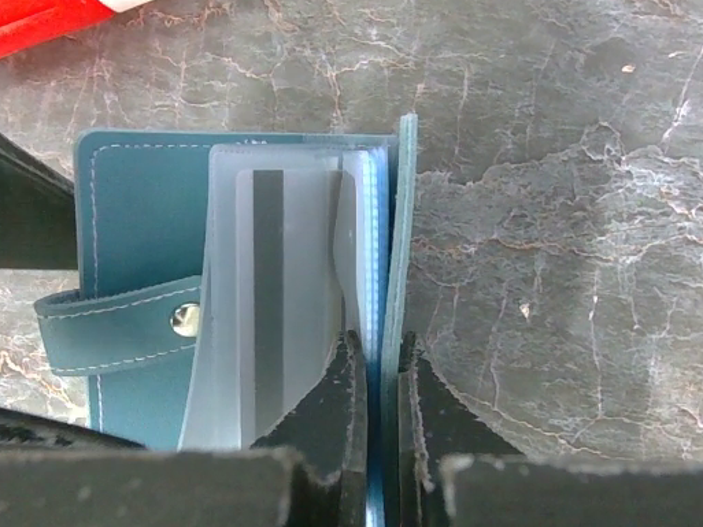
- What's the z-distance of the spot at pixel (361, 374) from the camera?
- 11.1 cm.
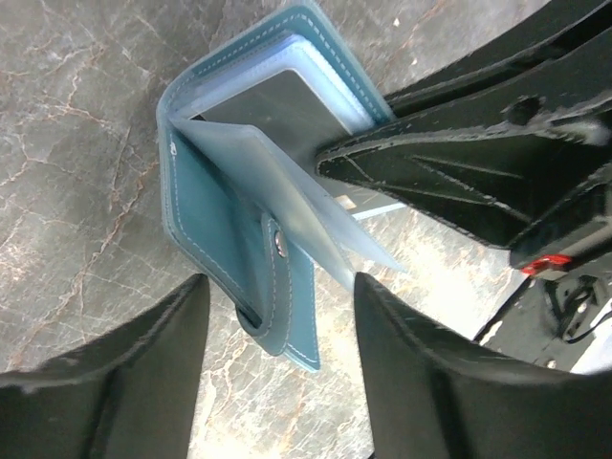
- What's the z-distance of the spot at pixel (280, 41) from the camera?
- 12.5 cm.
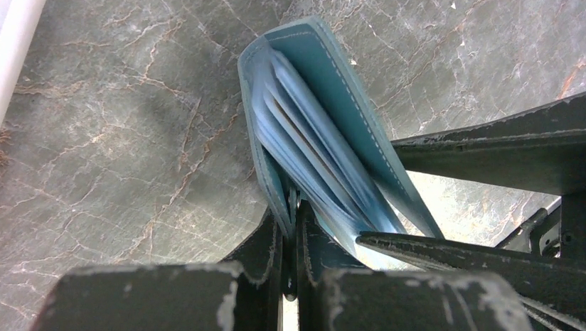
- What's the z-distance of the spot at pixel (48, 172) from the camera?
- 12.8 cm.
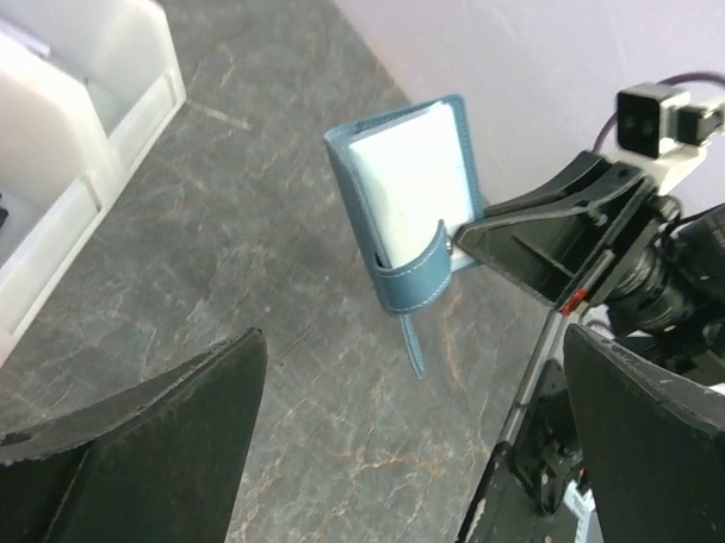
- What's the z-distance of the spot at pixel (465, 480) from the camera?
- 41.9 cm.
